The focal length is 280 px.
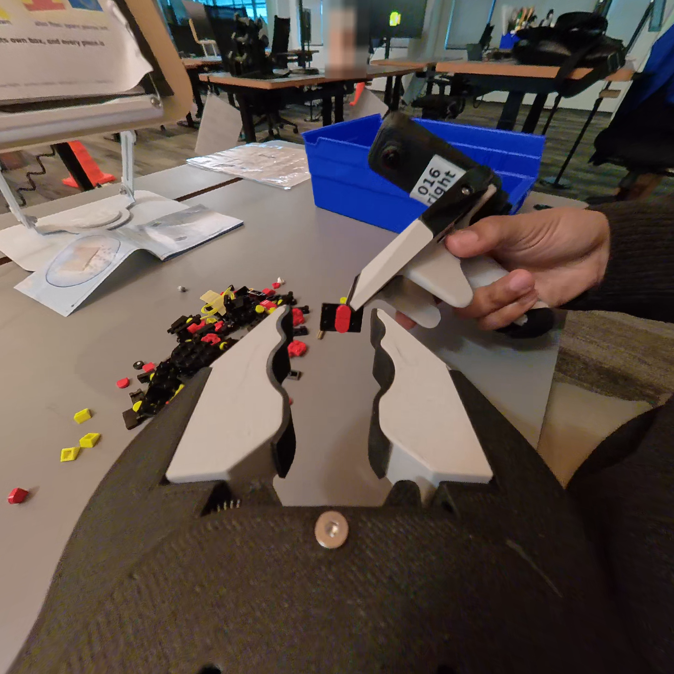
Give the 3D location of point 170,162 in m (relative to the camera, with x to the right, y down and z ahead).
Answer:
(-1.726, -1.806, 2.924)

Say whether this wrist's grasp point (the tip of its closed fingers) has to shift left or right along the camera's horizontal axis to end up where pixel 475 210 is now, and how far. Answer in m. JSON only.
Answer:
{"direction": "right", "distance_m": 0.103}

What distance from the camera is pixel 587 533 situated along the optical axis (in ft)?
0.56

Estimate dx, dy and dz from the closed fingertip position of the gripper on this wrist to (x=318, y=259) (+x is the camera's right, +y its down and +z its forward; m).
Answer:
(-0.024, -0.085, 0.211)

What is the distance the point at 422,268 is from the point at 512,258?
86 mm

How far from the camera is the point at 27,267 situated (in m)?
0.34

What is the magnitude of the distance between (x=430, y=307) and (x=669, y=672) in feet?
0.64

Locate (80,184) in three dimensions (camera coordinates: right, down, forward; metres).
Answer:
(-1.395, -0.829, 1.541)

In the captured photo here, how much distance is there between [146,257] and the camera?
0.36 metres

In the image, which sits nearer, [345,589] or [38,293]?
[345,589]

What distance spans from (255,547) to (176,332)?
0.26 meters

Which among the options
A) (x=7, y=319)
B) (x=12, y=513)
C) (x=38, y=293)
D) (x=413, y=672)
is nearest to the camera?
(x=413, y=672)

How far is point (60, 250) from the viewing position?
33.8 cm

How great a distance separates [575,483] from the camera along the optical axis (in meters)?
0.19

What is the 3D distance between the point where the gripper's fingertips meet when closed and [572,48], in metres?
1.77

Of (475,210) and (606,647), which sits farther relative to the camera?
(475,210)

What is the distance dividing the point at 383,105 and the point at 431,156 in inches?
128.11

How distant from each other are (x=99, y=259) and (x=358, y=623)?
0.41m

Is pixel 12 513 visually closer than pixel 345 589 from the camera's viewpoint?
No

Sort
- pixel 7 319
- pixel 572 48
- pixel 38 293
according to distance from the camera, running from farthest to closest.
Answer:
pixel 572 48, pixel 38 293, pixel 7 319

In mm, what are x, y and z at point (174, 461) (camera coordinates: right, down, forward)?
(-37, 29, 65)

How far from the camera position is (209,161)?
2.083ft

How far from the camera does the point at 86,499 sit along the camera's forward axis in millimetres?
172

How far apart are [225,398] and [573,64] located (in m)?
1.72

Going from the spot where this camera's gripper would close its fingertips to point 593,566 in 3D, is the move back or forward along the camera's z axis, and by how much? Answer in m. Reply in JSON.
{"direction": "back", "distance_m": 0.103}

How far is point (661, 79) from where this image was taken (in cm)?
153.1

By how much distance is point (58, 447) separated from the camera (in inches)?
7.63
